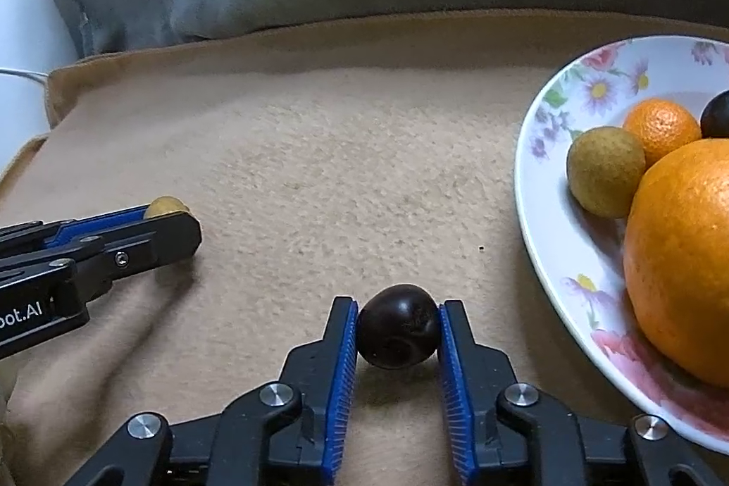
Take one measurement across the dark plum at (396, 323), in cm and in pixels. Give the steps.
Actual span ≈ 2.4 cm
Endpoints: (393, 286), (401, 369)
Span in pixels = √((401 - 393)² + (369 - 286)²) = 83 px
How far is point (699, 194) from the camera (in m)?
0.078
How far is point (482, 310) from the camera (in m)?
0.137
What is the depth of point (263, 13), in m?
0.248
